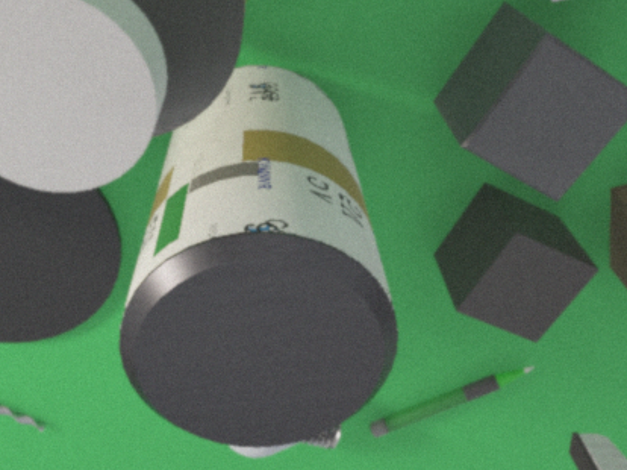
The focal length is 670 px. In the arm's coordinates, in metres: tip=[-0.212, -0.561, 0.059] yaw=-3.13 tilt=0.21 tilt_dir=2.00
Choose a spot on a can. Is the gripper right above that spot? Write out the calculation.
Can: pixel (259, 273)
Where the gripper would land: (258, 306)
Gap right in the image ≈ 0.001 m
Gap up in the image ≈ 0.009 m
Image right, in the arm's axes = (cos(yaw), sin(yaw)) = (cos(-3.13), sin(-3.13)) = (-1.000, -0.012)
Image up, in the arm's axes = (-sin(yaw), cos(yaw)) = (0.012, -1.000)
Move = gap right × image right + gap up × image up = 0.001 × (-1.000, -0.012) + 0.009 × (0.012, -1.000) = (-0.001, -0.009) m
Target = tip + move = (-0.212, -0.561) + (-0.001, -0.009) = (-0.213, -0.570) m
Length of the move = √((-0.001)² + (-0.009)²) = 0.009 m
Lined up (within 0.02 m)? 0.009 < 0.02, so yes
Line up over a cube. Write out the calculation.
Cube: pixel (533, 103)
Where the gripper would land: (258, 306)
Gap right in the image ≈ 0.088 m
Gap up in the image ≈ 0.016 m
Image right, in the arm's axes = (cos(yaw), sin(yaw)) = (cos(-3.13), sin(-3.13)) = (-1.000, -0.012)
Image up, in the arm's axes = (-sin(yaw), cos(yaw)) = (0.012, -1.000)
Move = gap right × image right + gap up × image up = 0.088 × (-1.000, -0.012) + 0.016 × (0.012, -1.000) = (-0.088, -0.017) m
Target = tip + move = (-0.212, -0.561) + (-0.088, -0.017) = (-0.300, -0.578) m
Length of the move = √((-0.088)² + (-0.017)²) = 0.090 m
Lined up already (within 0.02 m)? 0.090 ≥ 0.02, so no
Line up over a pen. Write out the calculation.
Pen: pixel (444, 402)
Where the gripper would land: (258, 306)
Gap right in the image ≈ 0.087 m
Gap up in the image ≈ -0.155 m
Image right, in the arm's axes = (cos(yaw), sin(yaw)) = (cos(-3.13), sin(-3.13)) = (-1.000, -0.012)
Image up, in the arm's axes = (-sin(yaw), cos(yaw)) = (0.012, -1.000)
Move = gap right × image right + gap up × image up = 0.087 × (-1.000, -0.012) + (-0.155) × (0.012, -1.000) = (-0.089, 0.154) m
Target = tip + move = (-0.212, -0.561) + (-0.089, 0.154) = (-0.301, -0.407) m
Length of the move = √((-0.089)² + 0.154²) = 0.178 m
Lined up already (within 0.02 m)? 0.178 ≥ 0.02, so no
